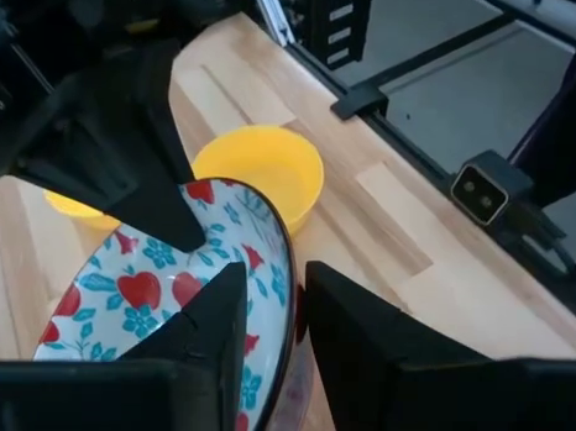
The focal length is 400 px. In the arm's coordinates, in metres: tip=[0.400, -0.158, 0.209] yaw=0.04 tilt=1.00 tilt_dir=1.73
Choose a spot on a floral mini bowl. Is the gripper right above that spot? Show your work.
Floral mini bowl: pixel (139, 278)
Spot straight below the gripper: (288, 313)
Offset right in the picture: about -0.064 m
Offset up in the picture: about 0.030 m
Picture right, in the arm's axes = (cos(yaw), sin(yaw)) = (cos(0.04), sin(0.04)) = (0.999, 0.040)
Picture up, in the arm's axes = (-sin(yaw), cos(yaw)) = (-0.040, 0.999)
Move = offset right * picture right + offset up * picture up = -0.064 * (0.999, 0.040) + 0.030 * (-0.040, 0.999) = (-0.065, 0.027) m
New position = tip + move = (0.400, -0.158) + (-0.065, 0.027) = (0.335, -0.131) m
Distance to move = sqrt((-0.065)^2 + 0.027^2) = 0.070 m
Lined up (within 0.02 m)? 0.070 >= 0.02, so no
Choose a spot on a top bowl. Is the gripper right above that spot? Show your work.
Top bowl: pixel (260, 154)
Spot straight below the gripper: (288, 313)
Offset right in the picture: about -0.029 m
Offset up in the picture: about 0.233 m
Picture right, in the arm's axes = (cos(yaw), sin(yaw)) = (cos(0.04), sin(0.04)) = (0.999, 0.040)
Picture up, in the arm's axes = (-sin(yaw), cos(yaw)) = (-0.040, 0.999)
Move = offset right * picture right + offset up * picture up = -0.029 * (0.999, 0.040) + 0.233 * (-0.040, 0.999) = (-0.038, 0.232) m
New position = tip + move = (0.400, -0.158) + (-0.038, 0.232) = (0.362, 0.074) m
Distance to move = sqrt((-0.038)^2 + 0.232^2) = 0.235 m
Lined up (within 0.02 m)? 0.235 >= 0.02, so no
